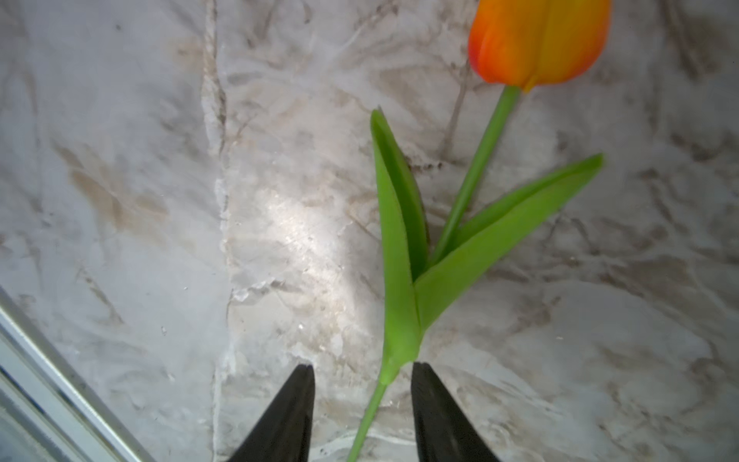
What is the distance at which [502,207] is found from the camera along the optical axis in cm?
10.2

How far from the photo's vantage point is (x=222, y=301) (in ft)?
0.44

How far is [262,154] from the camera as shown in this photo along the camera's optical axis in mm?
109

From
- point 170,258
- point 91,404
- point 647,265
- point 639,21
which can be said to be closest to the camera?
point 639,21

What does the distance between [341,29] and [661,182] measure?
12.7 centimetres

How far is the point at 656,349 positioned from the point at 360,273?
0.13m

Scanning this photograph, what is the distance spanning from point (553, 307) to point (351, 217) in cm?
9.6

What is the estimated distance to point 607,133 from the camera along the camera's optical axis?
9.2cm

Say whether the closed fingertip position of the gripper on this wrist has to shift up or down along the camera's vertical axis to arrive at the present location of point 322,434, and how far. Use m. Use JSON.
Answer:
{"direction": "down", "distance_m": 0.063}

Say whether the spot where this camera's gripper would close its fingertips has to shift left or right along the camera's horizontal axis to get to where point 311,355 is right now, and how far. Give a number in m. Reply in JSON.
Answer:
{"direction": "left", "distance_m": 0.028}

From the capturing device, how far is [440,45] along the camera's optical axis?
9.1 centimetres

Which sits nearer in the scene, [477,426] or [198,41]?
[198,41]

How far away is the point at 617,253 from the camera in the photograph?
0.10m

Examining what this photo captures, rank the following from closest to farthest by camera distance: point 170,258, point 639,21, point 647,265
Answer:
1. point 639,21
2. point 647,265
3. point 170,258

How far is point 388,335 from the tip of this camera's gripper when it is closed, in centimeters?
2.7

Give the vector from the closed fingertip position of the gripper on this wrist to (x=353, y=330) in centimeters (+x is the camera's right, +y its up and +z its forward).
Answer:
(-0.6, 0.4, 3.4)

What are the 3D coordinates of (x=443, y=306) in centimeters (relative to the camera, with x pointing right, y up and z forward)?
(3.5, -3.1, 11.2)

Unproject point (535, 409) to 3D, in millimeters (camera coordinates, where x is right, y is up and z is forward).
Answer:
(86, -84, 130)

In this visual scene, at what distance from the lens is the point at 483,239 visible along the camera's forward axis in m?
0.10

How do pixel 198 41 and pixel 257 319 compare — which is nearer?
pixel 198 41

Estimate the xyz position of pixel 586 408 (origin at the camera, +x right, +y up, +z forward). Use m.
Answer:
(0.109, -0.081, 0.126)

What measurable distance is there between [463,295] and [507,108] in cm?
7.2

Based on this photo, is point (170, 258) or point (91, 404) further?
point (91, 404)

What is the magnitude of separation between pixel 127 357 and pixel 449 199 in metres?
0.20

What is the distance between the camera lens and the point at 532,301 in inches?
4.47

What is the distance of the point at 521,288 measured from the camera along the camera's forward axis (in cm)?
11.3

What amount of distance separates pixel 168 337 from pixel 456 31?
0.639 feet
